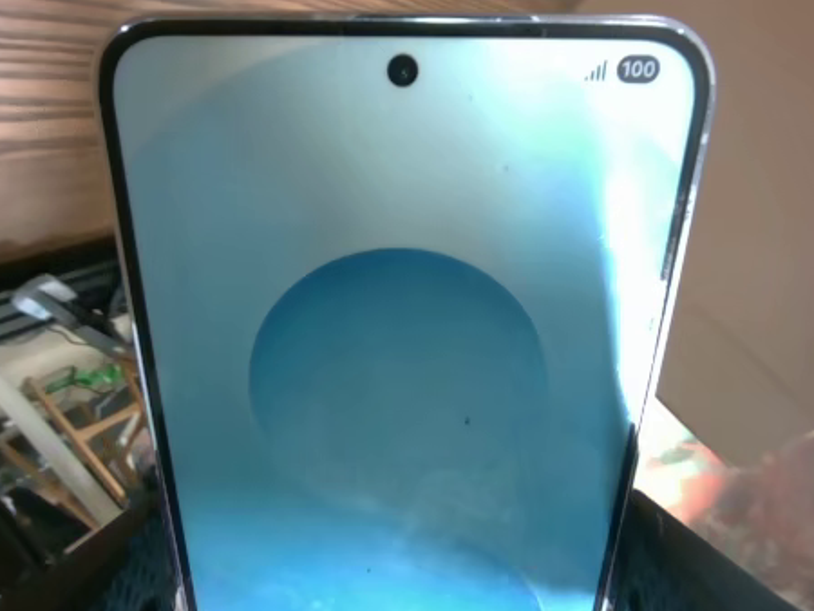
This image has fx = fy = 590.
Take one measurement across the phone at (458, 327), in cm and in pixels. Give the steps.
Real span ≈ 7.0 cm
Edge pixels: (136, 327), (662, 327)
Span in the image = 662 - 136 = 526 px
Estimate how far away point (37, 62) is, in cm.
25.0
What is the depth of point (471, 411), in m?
0.08
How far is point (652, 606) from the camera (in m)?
0.08
